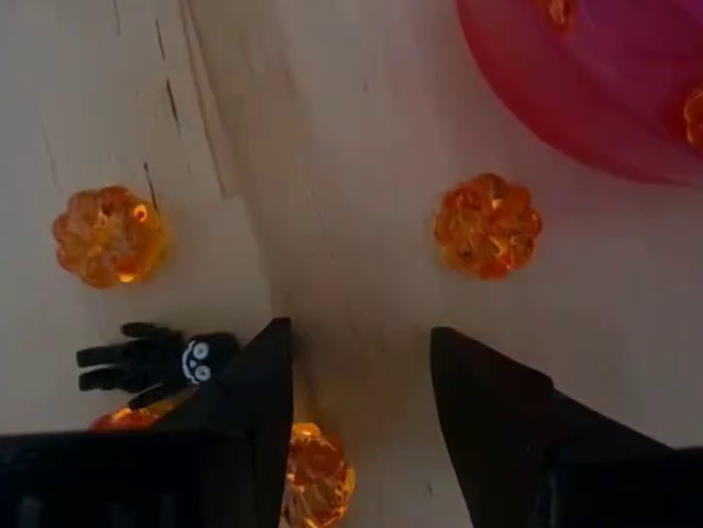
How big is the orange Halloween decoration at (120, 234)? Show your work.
Actual span ≈ 2.3 cm
Edge pixels: (58, 245), (163, 227)
Apparent span = √((163 − 58)² + (245 − 227)²) = 107 px
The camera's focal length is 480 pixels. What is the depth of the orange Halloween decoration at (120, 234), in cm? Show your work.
Distance from the camera = focal length × actual span ÷ apparent span = 480 × 2.3 ÷ 107 = 10.3 cm
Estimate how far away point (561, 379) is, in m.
0.110
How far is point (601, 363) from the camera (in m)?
0.110
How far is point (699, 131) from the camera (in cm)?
10.3
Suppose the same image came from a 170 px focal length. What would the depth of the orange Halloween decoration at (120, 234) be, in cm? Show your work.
Distance from the camera = focal length × actual span ÷ apparent span = 170 × 2.3 ÷ 107 = 3.7 cm
